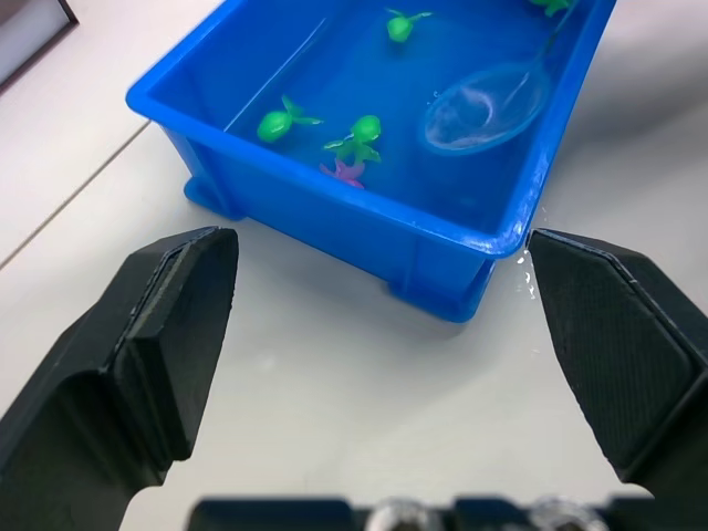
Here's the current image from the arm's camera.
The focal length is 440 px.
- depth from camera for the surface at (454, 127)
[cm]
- 26.4 centimeters
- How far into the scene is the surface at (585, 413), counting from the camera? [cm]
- 7.7 centimeters
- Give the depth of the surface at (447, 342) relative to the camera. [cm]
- 22.7 centimeters
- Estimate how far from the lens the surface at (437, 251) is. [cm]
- 19.0 centimeters
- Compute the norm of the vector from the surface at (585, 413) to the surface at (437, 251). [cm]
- 11.8 centimeters
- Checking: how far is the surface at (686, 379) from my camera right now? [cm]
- 5.6 centimeters
